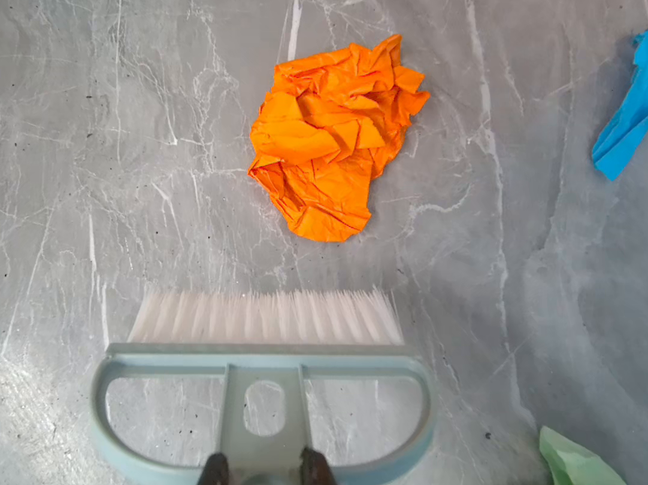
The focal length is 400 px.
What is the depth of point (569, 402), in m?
0.22
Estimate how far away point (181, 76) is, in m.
0.26
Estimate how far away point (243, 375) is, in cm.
11.3
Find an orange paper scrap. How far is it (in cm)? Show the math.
Position in the image: (345, 99)
Endpoints: (285, 218), (368, 49)
Span in pixels = sqrt((368 - 285)^2 + (218 - 49)^2) = 188 px
True span: about 11.3 cm
Distance = focal length * true span / span in pixels = 400 * 11.3 / 188 = 24.0 cm
